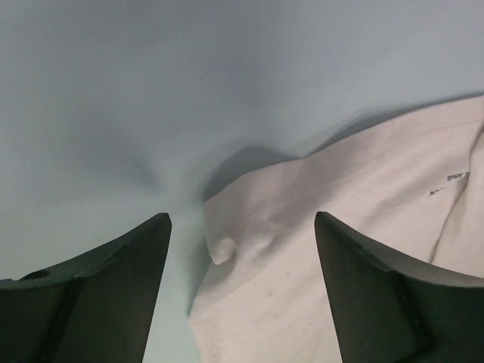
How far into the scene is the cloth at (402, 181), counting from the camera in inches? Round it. 9 inches
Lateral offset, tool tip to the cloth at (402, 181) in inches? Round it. 5 inches to the right
